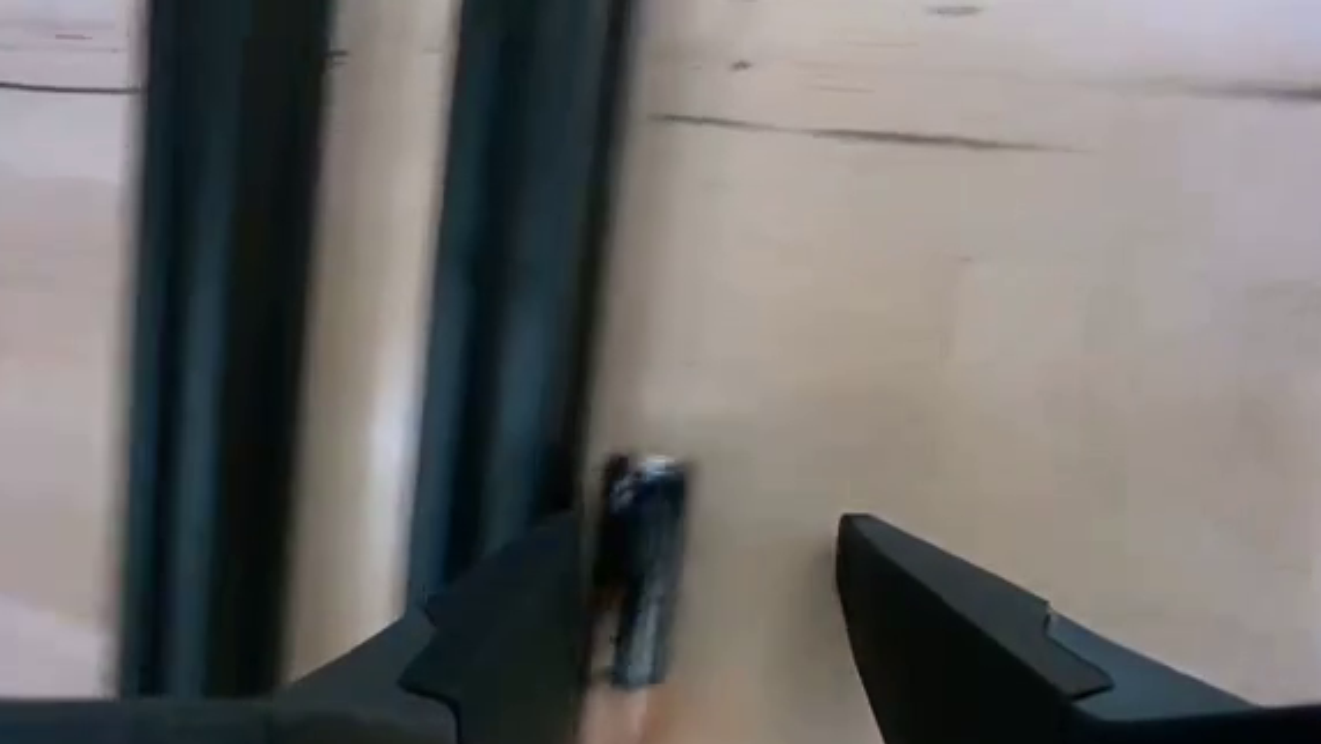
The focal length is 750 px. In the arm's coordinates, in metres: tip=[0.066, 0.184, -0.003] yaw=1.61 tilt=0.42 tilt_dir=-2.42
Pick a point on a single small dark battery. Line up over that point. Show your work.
Single small dark battery: pixel (643, 574)
Going straight down, the gripper lands at: (728, 545)
Gap right in the image ≈ -0.012 m
Gap up in the image ≈ -0.004 m
Image right, in the arm's axes = (cos(yaw), sin(yaw)) = (cos(1.61), sin(1.61)) = (-0.039, 0.999)
Image up, in the arm's axes = (-sin(yaw), cos(yaw)) = (-0.999, -0.039)
Move = gap right * image right + gap up * image up = -0.012 * (-0.039, 0.999) + (-0.004) * (-0.999, -0.039) = (0.004, -0.012) m
Goal = tip + move = (0.066, 0.184) + (0.004, -0.012) = (0.070, 0.172) m
Length of the move = sqrt(0.004^2 + (-0.012)^2) = 0.013 m
Already lined up (within 0.02 m)? 0.013 < 0.02, so yes
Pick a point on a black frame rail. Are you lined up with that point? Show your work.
Black frame rail: pixel (520, 278)
Going straight down, the gripper lands at: (728, 545)
Gap right in the image ≈ -0.024 m
Gap up in the image ≈ 0.039 m
Image right, in the arm's axes = (cos(yaw), sin(yaw)) = (cos(1.61), sin(1.61)) = (-0.039, 0.999)
Image up, in the arm's axes = (-sin(yaw), cos(yaw)) = (-0.999, -0.039)
Move = gap right * image right + gap up * image up = -0.024 * (-0.039, 0.999) + 0.039 * (-0.999, -0.039) = (-0.038, -0.025) m
Goal = tip + move = (0.066, 0.184) + (-0.038, -0.025) = (0.028, 0.159) m
Length of the move = sqrt((-0.038)^2 + (-0.025)^2) = 0.045 m
Lined up (within 0.02 m)? 0.045 >= 0.02, so no
